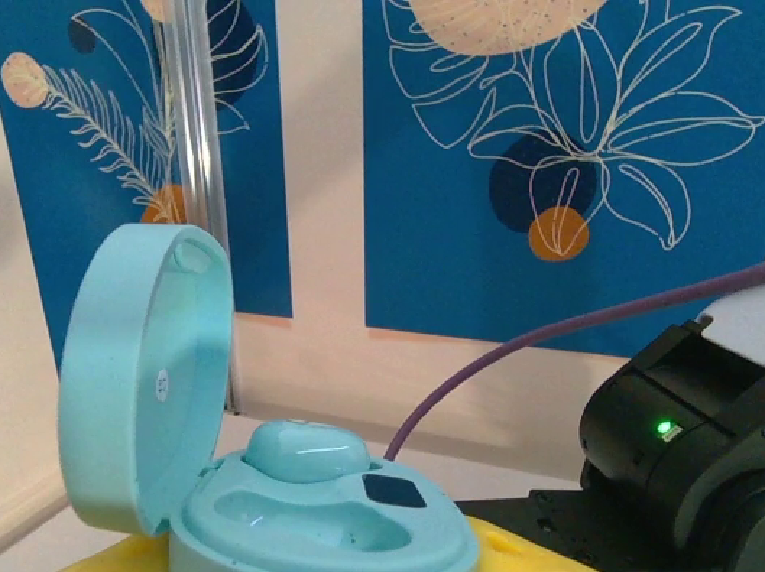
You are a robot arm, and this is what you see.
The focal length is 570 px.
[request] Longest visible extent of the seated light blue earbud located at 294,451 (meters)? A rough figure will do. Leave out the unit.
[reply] 0.02
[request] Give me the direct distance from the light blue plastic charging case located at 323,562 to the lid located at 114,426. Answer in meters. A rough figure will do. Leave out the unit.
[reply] 0.03
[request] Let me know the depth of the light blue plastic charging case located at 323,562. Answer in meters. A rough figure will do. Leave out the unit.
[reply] 0.06
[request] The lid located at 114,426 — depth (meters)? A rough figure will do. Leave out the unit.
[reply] 0.07
